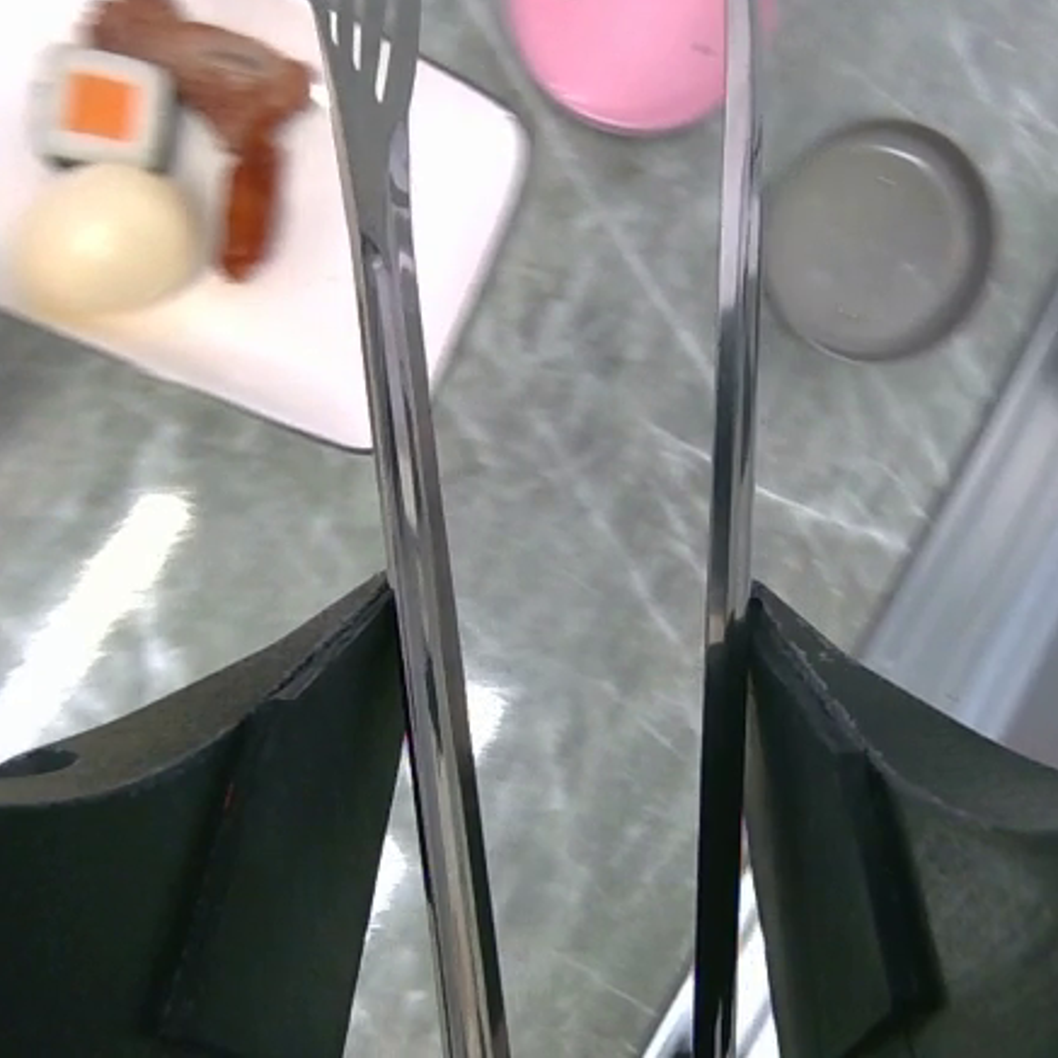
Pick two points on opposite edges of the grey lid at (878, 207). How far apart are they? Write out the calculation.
Actual size ≈ 11.2 cm
Edge pixels: (878, 119), (878, 359)
Size in the image = 359 - 119 = 240 px
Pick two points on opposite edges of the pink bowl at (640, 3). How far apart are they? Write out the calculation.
Actual size ≈ 10.0 cm
Edge pixels: (504, 15), (725, 15)
Size in the image = 725 - 504 = 221 px
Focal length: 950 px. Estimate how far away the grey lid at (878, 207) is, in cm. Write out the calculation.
Distance = focal length * actual size / size in the image = 950 * 11.2 / 240 = 44.3 cm
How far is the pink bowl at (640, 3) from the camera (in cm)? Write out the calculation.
Distance = focal length * actual size / size in the image = 950 * 10.0 / 221 = 43.0 cm
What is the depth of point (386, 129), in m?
0.133
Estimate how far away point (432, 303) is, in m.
0.375
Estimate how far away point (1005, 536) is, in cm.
48.5
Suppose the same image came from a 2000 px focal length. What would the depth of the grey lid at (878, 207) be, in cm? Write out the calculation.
Distance = focal length * actual size / size in the image = 2000 * 11.2 / 240 = 93.3 cm
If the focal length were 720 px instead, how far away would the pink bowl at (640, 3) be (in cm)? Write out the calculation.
Distance = focal length * actual size / size in the image = 720 * 10.0 / 221 = 32.6 cm
